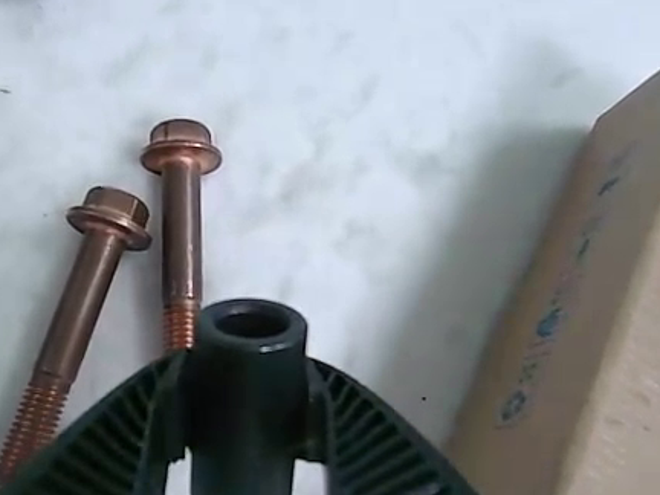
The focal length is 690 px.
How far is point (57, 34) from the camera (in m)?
0.211
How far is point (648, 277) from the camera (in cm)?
16.3
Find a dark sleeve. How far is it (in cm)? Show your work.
Location: (245, 456)
Edges: (185, 413), (309, 413)
Apparent size = 309 - 185 = 124 px
Actual size ~ 2.3 cm
Distance from the camera = focal length * actual size / apparent size = 690 * 2.3 / 124 = 12.8 cm
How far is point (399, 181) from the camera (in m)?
0.219
